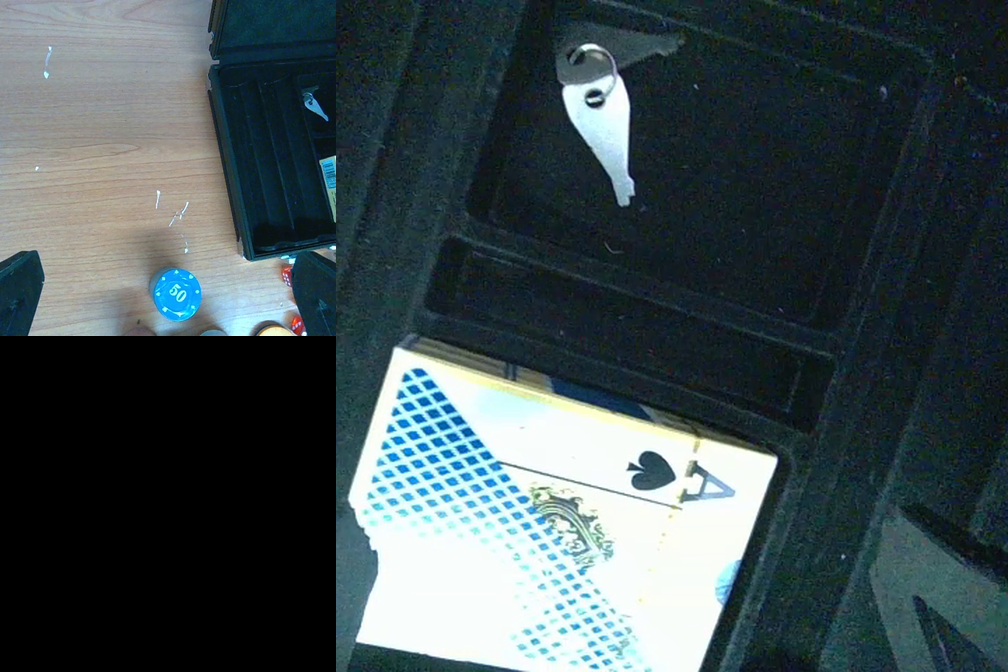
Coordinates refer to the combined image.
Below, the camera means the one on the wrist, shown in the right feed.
Input: Gripper aimed at the deck near column 558, row 532, within 4 centimetres? Yes or no?
Output: Yes.
Input: Gripper aimed at the small key near column 603, row 123, within 4 centimetres? Yes or no?
Output: No.
Input: How far must you still advance to be level with the small key near column 603, row 123 (cm)? Roughly is fine.
Output: 8 centimetres.
Input: Is the deck near column 558, row 532 still farther away than 6 centimetres along the line the tool tip is pointing? Yes or no?
Output: No.
